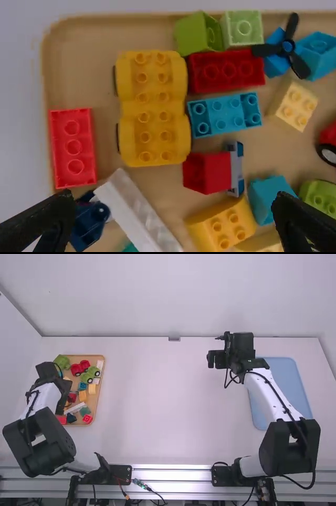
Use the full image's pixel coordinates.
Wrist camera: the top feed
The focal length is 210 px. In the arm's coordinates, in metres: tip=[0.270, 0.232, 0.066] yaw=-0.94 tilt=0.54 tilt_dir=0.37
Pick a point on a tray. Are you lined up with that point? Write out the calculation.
Tray: pixel (78, 52)
Where the gripper would land: (157, 172)
Error right in the picture ≈ -0.071 m
Error up in the picture ≈ 0.109 m
Picture right, in the arm's axes = (cos(yaw), sin(yaw)) = (cos(-0.94), sin(-0.94)) = (0.590, -0.808)
Picture up, in the arm's axes = (-sin(yaw), cos(yaw)) = (0.808, 0.590)
Move = error right × picture right + error up × picture up = -0.071 × (0.590, -0.808) + 0.109 × (0.808, 0.590) = (0.046, 0.122) m
Target = tip + move = (0.270, 0.232) + (0.046, 0.122) = (0.316, 0.354) m
Length of the move = √(0.046² + 0.122²) = 0.130 m
Lined up (within 0.02 m)? 0.130 ≥ 0.02, so no
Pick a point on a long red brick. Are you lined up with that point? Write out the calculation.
Long red brick: pixel (226, 71)
Where the gripper would land: (157, 172)
Error right in the picture ≈ 0.060 m
Error up in the picture ≈ 0.090 m
Picture right, in the arm's axes = (cos(yaw), sin(yaw)) = (cos(-0.94), sin(-0.94)) = (0.590, -0.808)
Picture up, in the arm's axes = (-sin(yaw), cos(yaw)) = (0.808, 0.590)
Move = error right × picture right + error up × picture up = 0.060 × (0.590, -0.808) + 0.090 × (0.808, 0.590) = (0.108, 0.005) m
Target = tip + move = (0.270, 0.232) + (0.108, 0.005) = (0.378, 0.237) m
Length of the move = √(0.108² + 0.005²) = 0.108 m
Lined up (within 0.02 m)? 0.108 ≥ 0.02, so no
